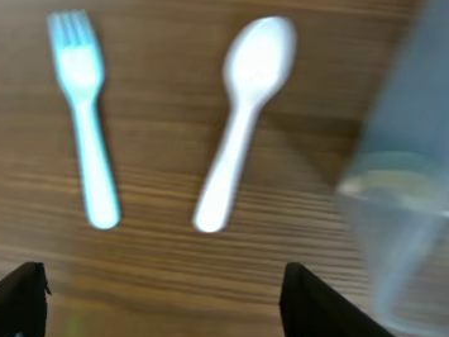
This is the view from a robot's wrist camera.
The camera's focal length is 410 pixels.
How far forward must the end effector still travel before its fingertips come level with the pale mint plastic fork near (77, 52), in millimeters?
about 167 millimeters
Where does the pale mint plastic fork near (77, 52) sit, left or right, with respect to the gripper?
left
